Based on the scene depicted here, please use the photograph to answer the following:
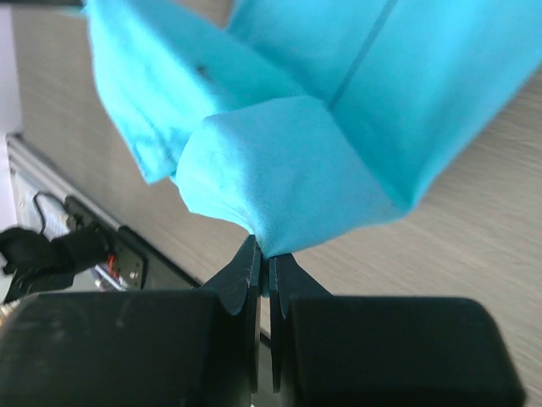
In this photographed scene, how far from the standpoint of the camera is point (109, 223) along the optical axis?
0.497 m

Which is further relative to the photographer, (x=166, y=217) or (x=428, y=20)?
(x=166, y=217)

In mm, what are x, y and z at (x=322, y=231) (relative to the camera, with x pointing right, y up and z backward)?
(19, -11, -129)

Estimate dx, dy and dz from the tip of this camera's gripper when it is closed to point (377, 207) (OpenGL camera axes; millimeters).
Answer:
(55, 16, -15)

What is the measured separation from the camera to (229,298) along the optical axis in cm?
7.7

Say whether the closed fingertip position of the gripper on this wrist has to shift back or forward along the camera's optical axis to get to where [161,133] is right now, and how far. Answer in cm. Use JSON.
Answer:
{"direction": "forward", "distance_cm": 2.9}

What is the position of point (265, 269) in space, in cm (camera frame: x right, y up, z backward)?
(-0.2, -2.1, -10.4)

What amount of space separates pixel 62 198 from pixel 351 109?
0.529 m

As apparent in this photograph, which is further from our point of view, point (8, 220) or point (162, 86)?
point (8, 220)

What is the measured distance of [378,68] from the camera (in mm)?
227

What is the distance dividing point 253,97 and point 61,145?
1.507ft

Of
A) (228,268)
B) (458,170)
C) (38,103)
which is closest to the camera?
(228,268)

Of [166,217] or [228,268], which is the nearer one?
[228,268]

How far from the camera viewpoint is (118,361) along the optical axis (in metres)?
0.030

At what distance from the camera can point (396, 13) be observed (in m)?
0.209

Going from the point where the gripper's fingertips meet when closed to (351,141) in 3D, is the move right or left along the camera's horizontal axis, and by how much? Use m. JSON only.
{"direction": "right", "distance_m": 0.063}

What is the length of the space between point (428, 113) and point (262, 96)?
111 mm

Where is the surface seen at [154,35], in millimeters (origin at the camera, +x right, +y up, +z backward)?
(-57, 81, -159)

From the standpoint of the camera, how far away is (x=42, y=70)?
0.481 m

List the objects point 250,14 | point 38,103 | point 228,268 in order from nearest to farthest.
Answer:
1. point 228,268
2. point 250,14
3. point 38,103

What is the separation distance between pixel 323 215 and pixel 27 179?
69.0 centimetres

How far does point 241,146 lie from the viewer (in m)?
0.132

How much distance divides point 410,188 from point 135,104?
188mm

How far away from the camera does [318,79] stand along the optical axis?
0.824 feet

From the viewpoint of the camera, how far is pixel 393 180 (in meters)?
0.242

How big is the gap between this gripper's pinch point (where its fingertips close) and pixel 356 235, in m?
0.149

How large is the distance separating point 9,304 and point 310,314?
1.616ft
